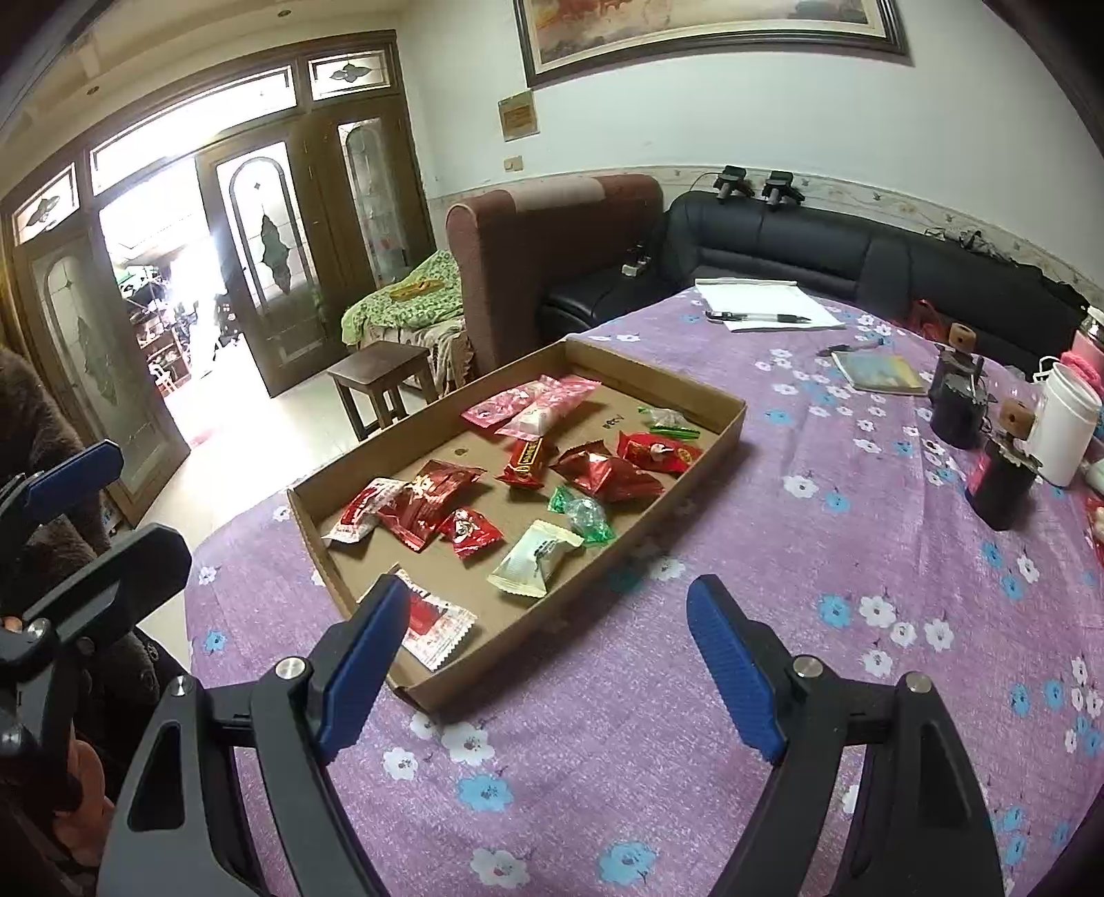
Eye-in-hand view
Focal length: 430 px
If this photo were rotated a quarter turn anticlockwise, which part would the shallow cardboard tray near <718, 442> end up in, top or bottom? Format: JSON
Answer: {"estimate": "top"}
If the photo were rotated 180 degrees, would the cream packet near <535, 566> be to the right or left of the booklet? Format: JSON
Answer: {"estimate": "right"}
To make 'the booklet is ___ the camera than the red-white sachet near <435, 625>' false, which would you put in the blank, closer to or farther from? Format: JSON
Answer: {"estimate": "closer to"}
If I nudge the booklet away from the red-white sachet near <435, 625>, which way does it travel in the photo, left or right? Format: JSON
Answer: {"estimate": "right"}
